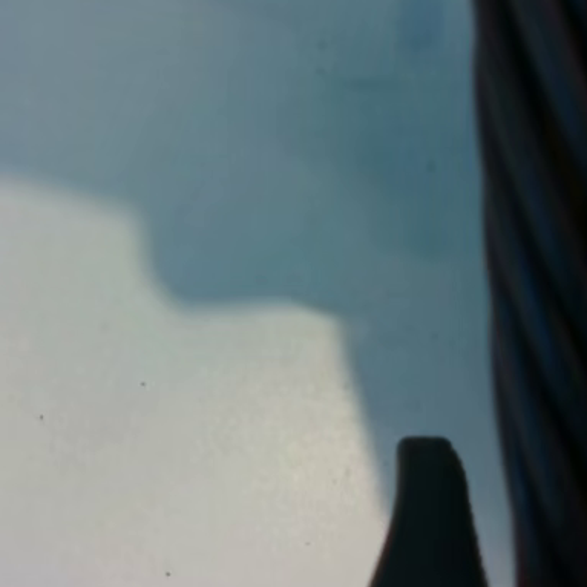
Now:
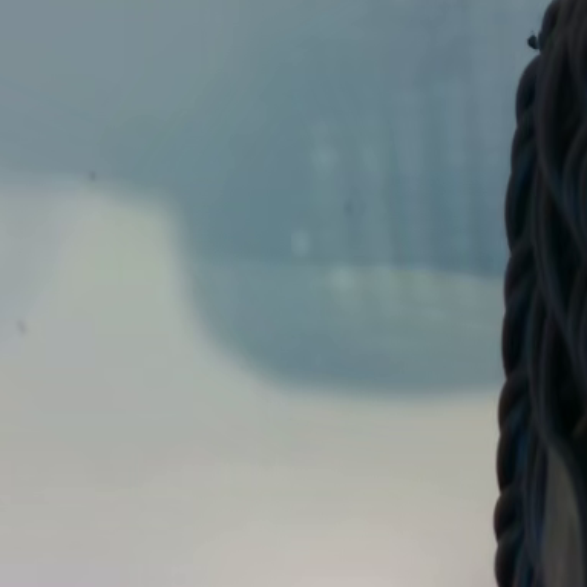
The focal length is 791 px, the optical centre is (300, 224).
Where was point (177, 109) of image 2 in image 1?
out of view
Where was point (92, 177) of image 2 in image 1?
out of view
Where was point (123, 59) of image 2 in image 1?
out of view
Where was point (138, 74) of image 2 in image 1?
out of view
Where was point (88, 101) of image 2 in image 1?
out of view
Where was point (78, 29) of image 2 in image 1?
out of view
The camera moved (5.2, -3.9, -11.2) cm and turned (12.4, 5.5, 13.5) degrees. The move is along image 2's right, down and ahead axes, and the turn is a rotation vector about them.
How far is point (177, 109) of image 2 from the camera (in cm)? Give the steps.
Same point in image 1: out of view, so can't triangulate
Estimated depth ≈ 22.0 cm
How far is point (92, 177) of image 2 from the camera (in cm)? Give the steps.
Same point in image 1: out of view, so can't triangulate
Estimated depth ≈ 21.7 cm
